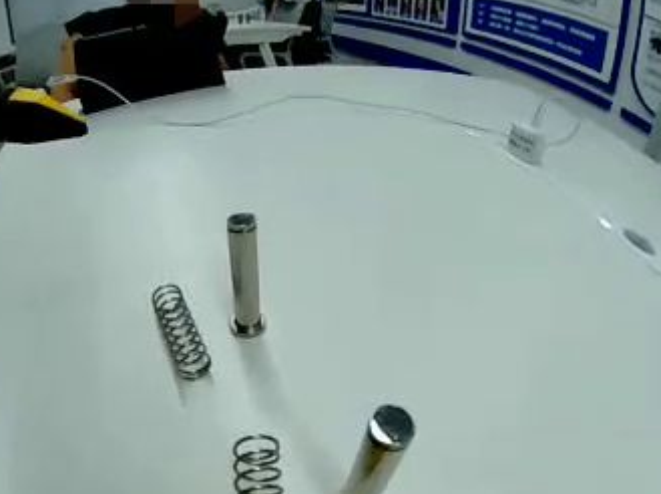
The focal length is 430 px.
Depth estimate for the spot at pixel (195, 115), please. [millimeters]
The camera is 489 millimeters from the spot at pixel (195, 115).

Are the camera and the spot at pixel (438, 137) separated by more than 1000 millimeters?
no

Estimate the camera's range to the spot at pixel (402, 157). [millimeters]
Approximately 397 millimeters.

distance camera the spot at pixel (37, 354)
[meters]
Roughly 0.16 meters.

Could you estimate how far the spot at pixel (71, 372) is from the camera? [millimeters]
Its depth is about 158 millimeters.

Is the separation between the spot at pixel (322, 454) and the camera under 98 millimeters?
no

